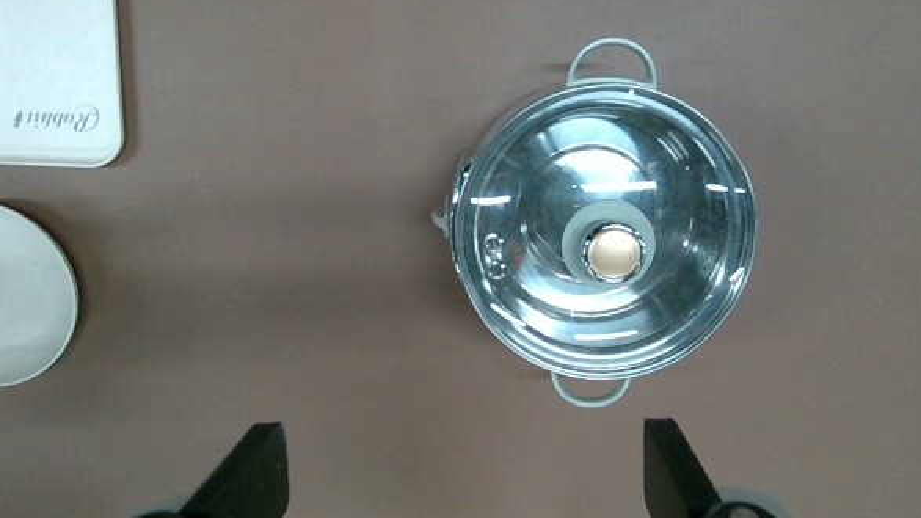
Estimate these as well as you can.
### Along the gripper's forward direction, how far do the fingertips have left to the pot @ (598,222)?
28.3 cm.

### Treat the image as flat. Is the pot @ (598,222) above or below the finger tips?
Above.

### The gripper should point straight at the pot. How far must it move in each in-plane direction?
8.1 cm right, 1.8 cm up.

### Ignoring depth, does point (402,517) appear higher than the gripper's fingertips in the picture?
No.

